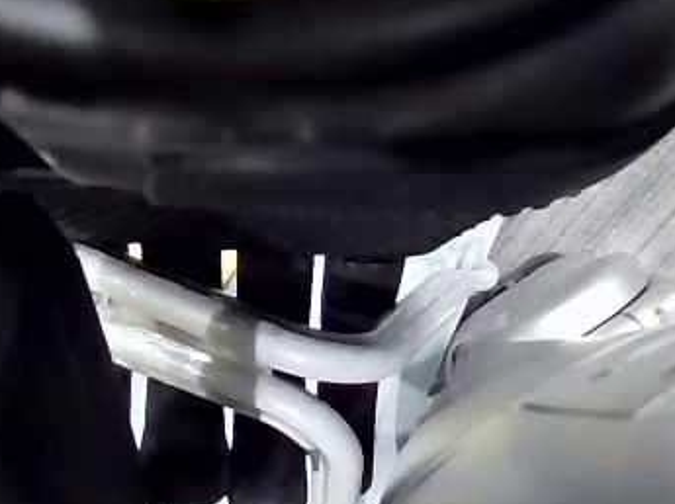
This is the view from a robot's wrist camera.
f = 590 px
> Am I right that the point at (529,473) is closer to the camera than the point at (591,401), or not?
A. No B. Yes
B
> Am I right that the point at (554,465) is closer to the camera than the point at (210,98), or not?
A. No B. Yes
A
> Am I right that the point at (374,202) is closer to the camera than the point at (540,446), or not?
A. No B. Yes
B
> Please tell me the depth of the point at (505,440) as seen from the camera.
A. 2.0 inches B. 3.5 inches C. 6.4 inches D. 1.1 inches
C
> how far away is the point at (540,446) from the point at (554,465)
0.4 inches.
